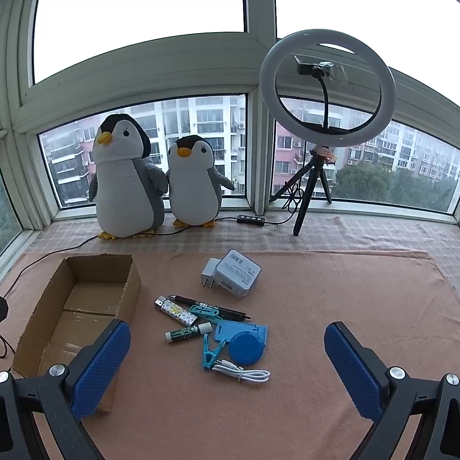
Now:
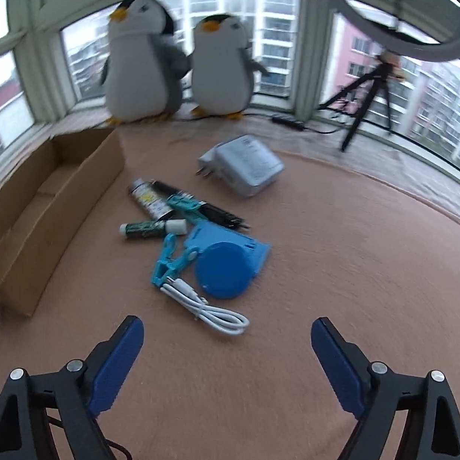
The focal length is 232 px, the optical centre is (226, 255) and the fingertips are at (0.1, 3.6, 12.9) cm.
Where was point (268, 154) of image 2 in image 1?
[250, 262]
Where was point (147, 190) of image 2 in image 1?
[172, 305]
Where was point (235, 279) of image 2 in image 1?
[255, 351]
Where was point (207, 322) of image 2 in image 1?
[247, 379]
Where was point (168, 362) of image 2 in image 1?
[230, 410]
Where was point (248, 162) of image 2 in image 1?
[239, 273]
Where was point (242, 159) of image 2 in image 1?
[235, 272]
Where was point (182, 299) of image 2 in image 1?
[229, 370]
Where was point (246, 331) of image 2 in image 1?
[270, 378]
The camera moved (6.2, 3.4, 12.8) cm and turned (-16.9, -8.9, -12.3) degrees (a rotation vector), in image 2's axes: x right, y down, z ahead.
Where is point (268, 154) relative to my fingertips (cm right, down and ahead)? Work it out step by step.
In image 1: (250, 262)
Lens distortion: too large to triangulate
Depth ≈ 26.7 cm
Right of the camera ≈ 5.3 cm
Down from the camera ≈ -12.6 cm
From the fingertips = (right, down, depth) - fingertips = (5.3, -12.6, 26.7) - (0.1, 3.6, 12.9) = (5.2, -16.2, 13.8) cm
If I closed now, would that point be between the fingertips? no
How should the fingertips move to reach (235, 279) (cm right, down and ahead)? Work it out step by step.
In image 1: (255, 351)
Lens distortion: small
Without the rotation = (255, 351) rotated by (16.9, 8.9, 12.3) degrees = (276, 287)
Parallax in x = 276 - 235 = 41 px
Pixels from centre = 276 - 226 = 50 px
Depth = (focal length * move right - pixels from centre * move ahead) / parallax = (232 * 6.2 - 50 * 12.8) / 41 = (1438.4 - 640) / 41 = 798.4 / 41 = 19.5 cm
Right of the camera = (x - centre x) * depth / focal length = (235 - 226) * 19.5 / 232 = 0.8 cm
Down from the camera = (y - centre y) * depth / focal length = (279 - 255) * 19.5 / 232 = 2.0 cm
From the fingertips = (right, down, depth) - fingertips = (0.8, 2.0, 19.5) - (0.1, 3.6, 12.9) = (0.7, -1.6, 6.6) cm
If I closed now, would that point be between the fingertips? no
